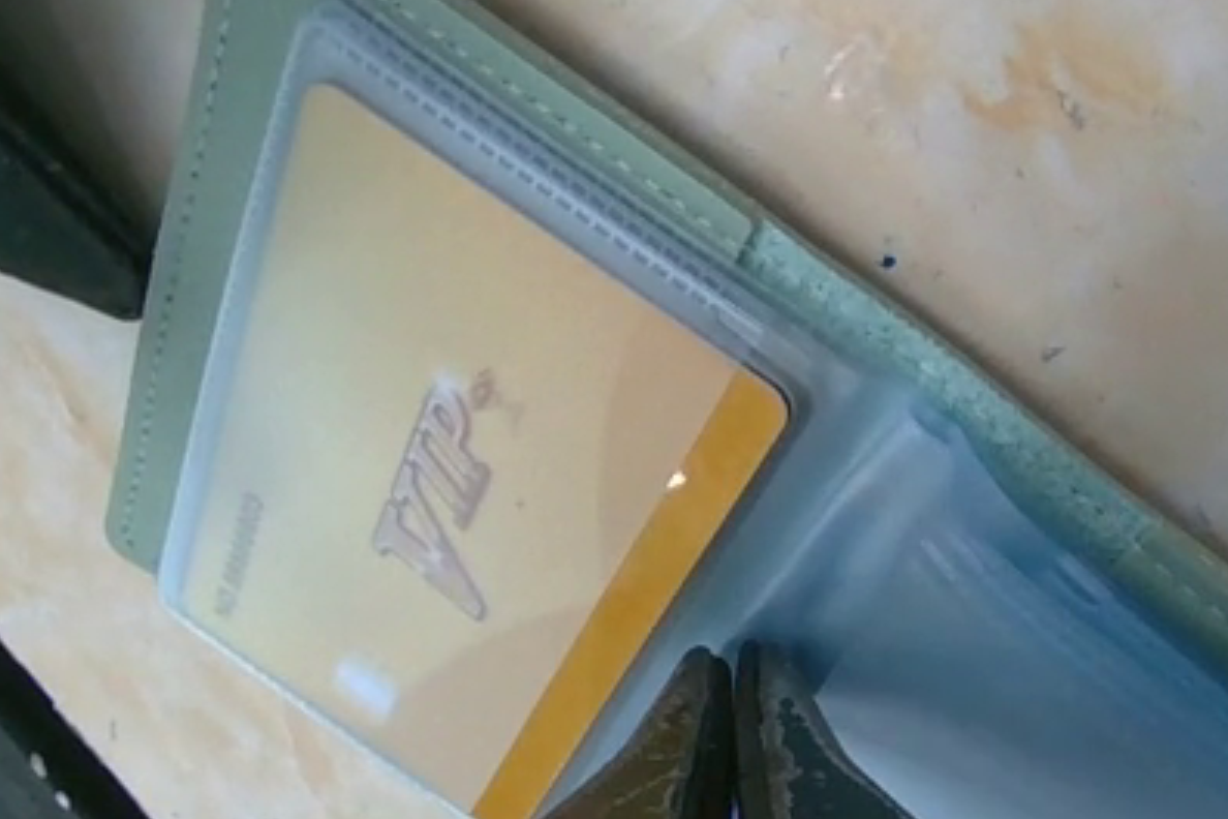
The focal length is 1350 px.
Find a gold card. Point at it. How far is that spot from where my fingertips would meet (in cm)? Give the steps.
Where the fingertips would meet: at (737, 673), depth: about 14.9 cm
Gold card: at (485, 445), depth: about 14.0 cm
Forward = object depth - fingertip depth = 14.0 - 14.9 = -0.9 cm
Right of the fingertips: about -2.6 cm
Down from the fingertips: about -2.5 cm
Total distance = sqrt(forward^2 + right^2 + down^2) = sqrt((-0.9)^2 + (-2.6)^2 + (-2.5)^2) = 3.7 cm
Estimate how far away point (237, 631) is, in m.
0.176
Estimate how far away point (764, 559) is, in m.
0.135
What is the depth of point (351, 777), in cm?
20.3
